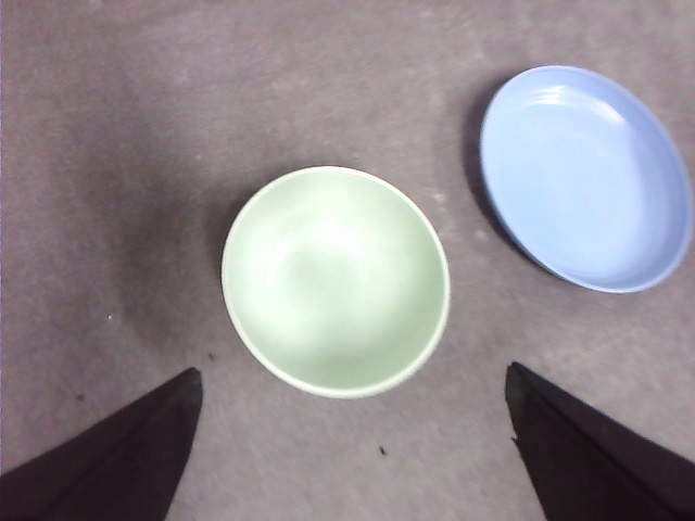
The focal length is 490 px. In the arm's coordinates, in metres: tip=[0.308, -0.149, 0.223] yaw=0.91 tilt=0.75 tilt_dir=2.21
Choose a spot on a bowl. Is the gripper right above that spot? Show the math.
Bowl: at (336, 279)
Where the gripper would land: (280, 419)
Offset right in the image ≈ 0.032 m
Offset up in the image ≈ 0.089 m
Image right, in the arm's axes = (cos(yaw), sin(yaw)) = (cos(0.91), sin(0.91)) = (0.614, 0.790)
Image up, in the arm's axes = (-sin(yaw), cos(yaw)) = (-0.790, 0.614)
Move = offset right · image right + offset up · image up = 0.032 · (0.614, 0.790) + 0.089 · (-0.790, 0.614) = (-0.051, 0.080) m
Goal = tip + move = (0.308, -0.149) + (-0.051, 0.080) = (0.257, -0.069) m
Length of the move = √((-0.051)² + 0.080²) = 0.095 m
Lined up (within 0.02 m)? 0.095 ≥ 0.02, so no
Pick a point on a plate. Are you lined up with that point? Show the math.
Plate: at (586, 178)
Where the gripper would land: (280, 419)
Offset right in the image ≈ 0.254 m
Offset up in the image ≈ 0.200 m
Image right, in the arm's axes = (cos(yaw), sin(yaw)) = (cos(0.91), sin(0.91)) = (0.614, 0.790)
Image up, in the arm's axes = (-sin(yaw), cos(yaw)) = (-0.790, 0.614)
Move = offset right · image right + offset up · image up = 0.254 · (0.614, 0.790) + 0.200 · (-0.790, 0.614) = (-0.002, 0.323) m
Goal = tip + move = (0.308, -0.149) + (-0.002, 0.323) = (0.306, 0.174) m
Length of the move = √((-0.002)² + 0.323²) = 0.323 m
Lined up (within 0.02 m)? 0.323 ≥ 0.02, so no
